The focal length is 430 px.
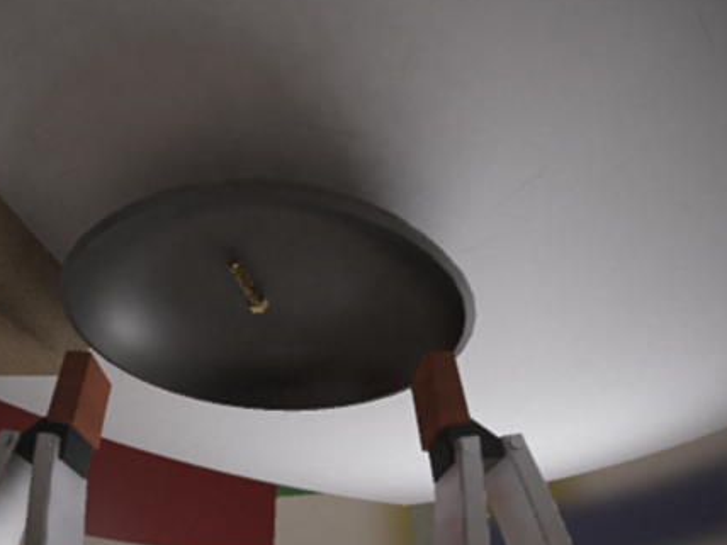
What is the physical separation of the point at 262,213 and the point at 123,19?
6.5 centimetres

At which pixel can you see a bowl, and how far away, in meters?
(308, 274), 0.142 meters

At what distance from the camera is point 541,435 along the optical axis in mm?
355

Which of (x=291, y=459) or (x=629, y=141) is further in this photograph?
(x=291, y=459)

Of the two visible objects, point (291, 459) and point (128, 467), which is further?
point (128, 467)

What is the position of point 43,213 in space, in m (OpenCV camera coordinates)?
(-0.103, -0.022, 0.112)

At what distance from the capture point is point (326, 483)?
0.501 metres

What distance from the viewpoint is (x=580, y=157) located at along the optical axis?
110mm

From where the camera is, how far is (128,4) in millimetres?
69

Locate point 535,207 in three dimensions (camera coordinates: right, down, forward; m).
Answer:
(0.054, -0.021, 0.127)

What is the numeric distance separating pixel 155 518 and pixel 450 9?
87.4 centimetres

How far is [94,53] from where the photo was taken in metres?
0.076

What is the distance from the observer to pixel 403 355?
16.3 cm

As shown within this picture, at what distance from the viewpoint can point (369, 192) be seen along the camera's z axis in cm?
12.0

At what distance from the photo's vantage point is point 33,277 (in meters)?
0.117

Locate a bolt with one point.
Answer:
(253, 296)

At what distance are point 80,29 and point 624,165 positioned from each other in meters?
0.147

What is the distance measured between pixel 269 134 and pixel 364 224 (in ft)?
0.116
